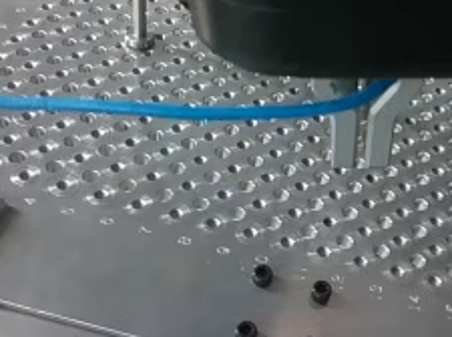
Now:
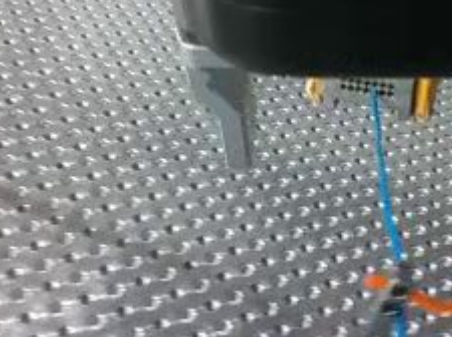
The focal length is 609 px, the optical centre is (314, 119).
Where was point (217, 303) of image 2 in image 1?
[440, 147]
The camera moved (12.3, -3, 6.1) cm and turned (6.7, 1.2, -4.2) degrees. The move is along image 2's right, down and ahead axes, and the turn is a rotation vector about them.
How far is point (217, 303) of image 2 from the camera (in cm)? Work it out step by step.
Same point in image 1: (440, 147)
Lens distortion: small
Without the rotation = (440, 147) rotated by (-6.7, -1.2, 4.2) degrees = (423, 228)
Shift in x = 423 − 217 = 206 px
Pixels from centre = 423 − 314 = 109 px
Depth = (focal length × move right − pixels from centre × move ahead) ÷ shift = (609 × 12.3 − 109 × 6.1) ÷ 206 = (7490.7 − 664.9) ÷ 206 = 6825.8 ÷ 206 = 33.1 cm
